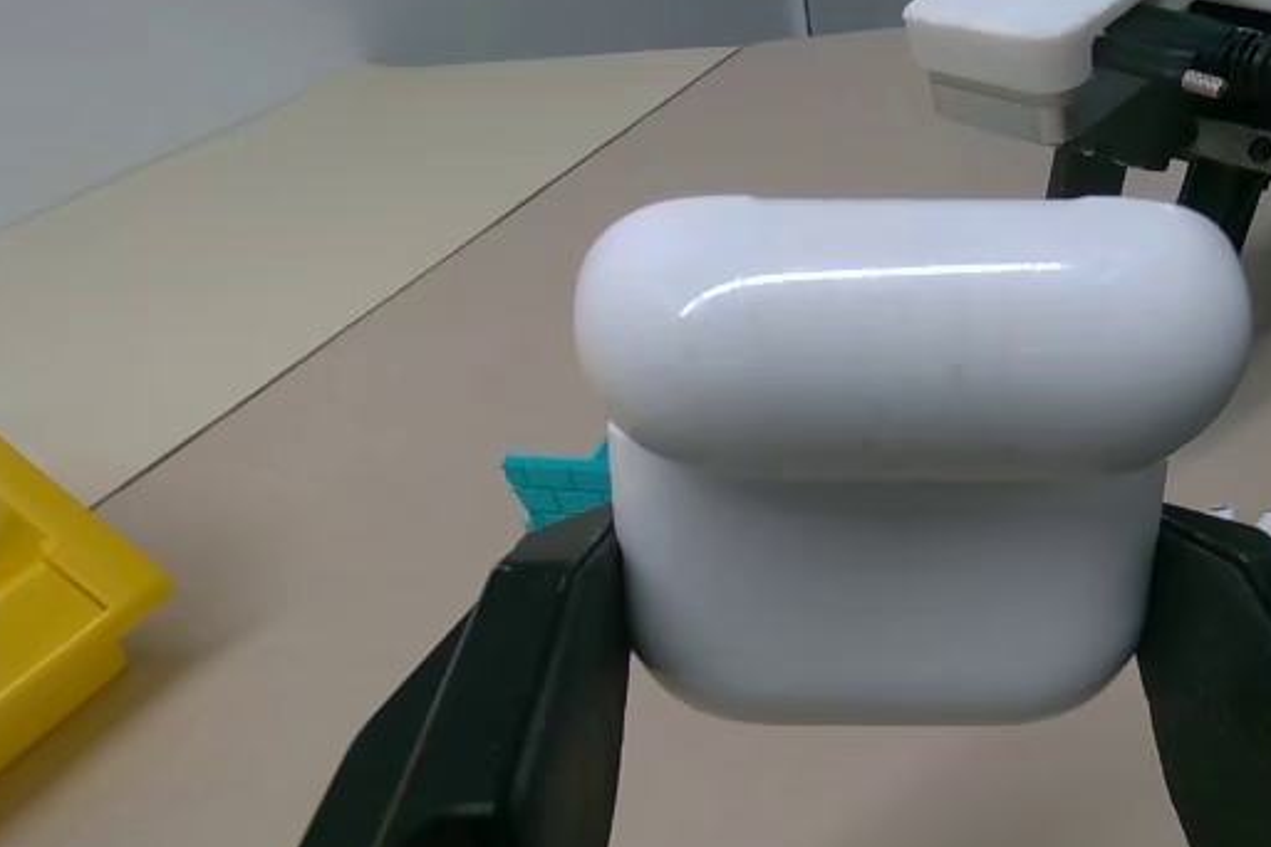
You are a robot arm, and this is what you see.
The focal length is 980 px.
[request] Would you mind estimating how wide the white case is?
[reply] about 0.045 meters
